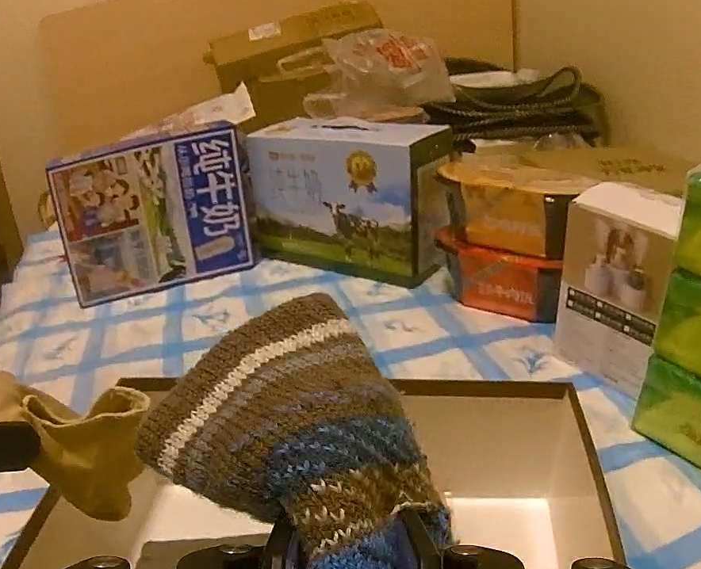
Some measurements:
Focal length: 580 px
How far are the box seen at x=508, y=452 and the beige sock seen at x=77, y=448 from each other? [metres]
about 0.310 m
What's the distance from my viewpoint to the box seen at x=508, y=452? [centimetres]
about 41.9 cm
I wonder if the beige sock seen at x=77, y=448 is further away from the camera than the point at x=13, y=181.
nope
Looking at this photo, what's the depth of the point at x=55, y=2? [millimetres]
about 1330 mm
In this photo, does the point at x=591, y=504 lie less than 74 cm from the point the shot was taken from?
yep
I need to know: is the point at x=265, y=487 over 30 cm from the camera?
nope
